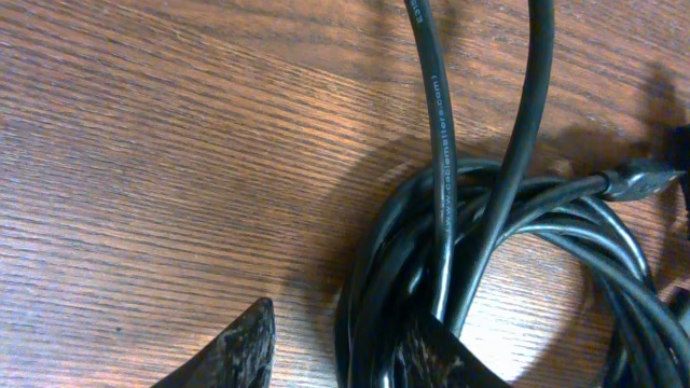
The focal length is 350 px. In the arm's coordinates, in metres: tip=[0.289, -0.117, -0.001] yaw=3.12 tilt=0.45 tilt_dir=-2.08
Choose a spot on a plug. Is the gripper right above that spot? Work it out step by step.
Plug: at (643, 176)
Spot straight below the gripper: (342, 318)
Offset right in the image ≈ 0.094 m
Offset up in the image ≈ 0.040 m
Image right, in the arm's axes = (cos(yaw), sin(yaw)) = (cos(3.12), sin(3.12)) = (-1.000, 0.022)
Image up, in the arm's axes = (-sin(yaw), cos(yaw)) = (-0.022, -1.000)
Move = offset right · image right + offset up · image up = 0.094 · (-1.000, 0.022) + 0.040 · (-0.022, -1.000) = (-0.095, -0.038) m
New position = tip + move = (0.289, -0.117) + (-0.095, -0.038) = (0.194, -0.155) m
Distance to move = √((-0.095)² + (-0.038)²) = 0.102 m
Lined up (within 0.02 m)? 0.102 ≥ 0.02, so no
